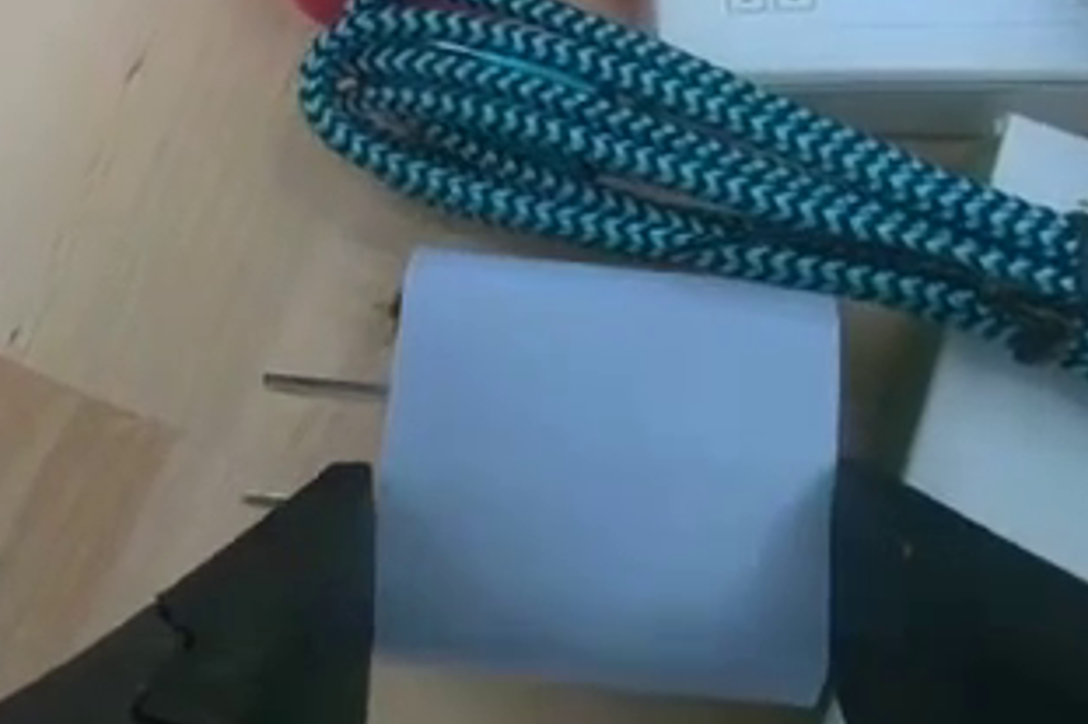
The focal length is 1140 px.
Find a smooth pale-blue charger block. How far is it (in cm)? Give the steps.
Position in the image: (613, 477)
Edges: (589, 683), (633, 269)
Apparent size = √((633 - 589)² + (683 - 269)²) = 416 px
True size ≈ 3.9 cm
Distance = focal length · true size / apparent size = 1140 · 3.9 / 416 = 10.7 cm
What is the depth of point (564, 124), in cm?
12.4
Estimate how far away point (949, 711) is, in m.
0.078
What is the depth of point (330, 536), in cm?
8.7
